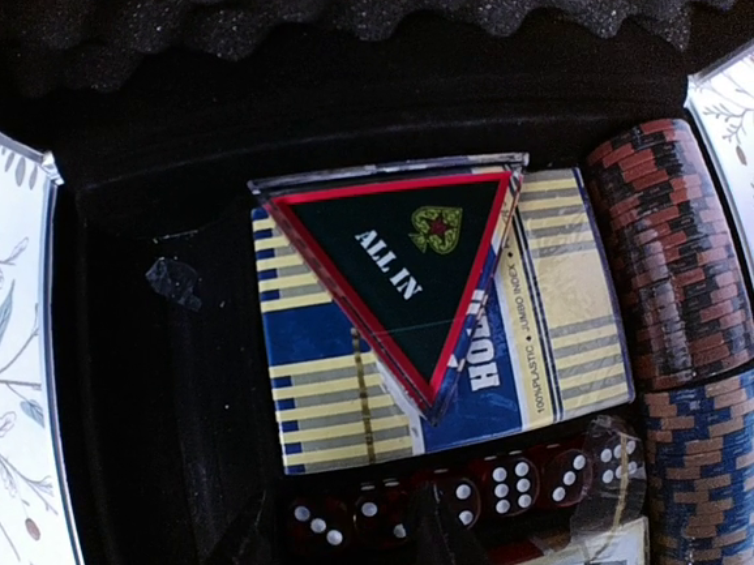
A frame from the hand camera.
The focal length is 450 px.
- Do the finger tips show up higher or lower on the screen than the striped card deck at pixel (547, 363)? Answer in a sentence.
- In the picture, the finger tips appear lower than the striped card deck at pixel (547, 363).
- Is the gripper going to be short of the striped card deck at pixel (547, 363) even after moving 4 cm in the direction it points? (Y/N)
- N
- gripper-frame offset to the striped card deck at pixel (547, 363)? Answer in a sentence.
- Measured from the fingertips in the gripper frame, the striped card deck at pixel (547, 363) lies 4.9 cm to the right, 2.8 cm up and 1.8 cm forward.
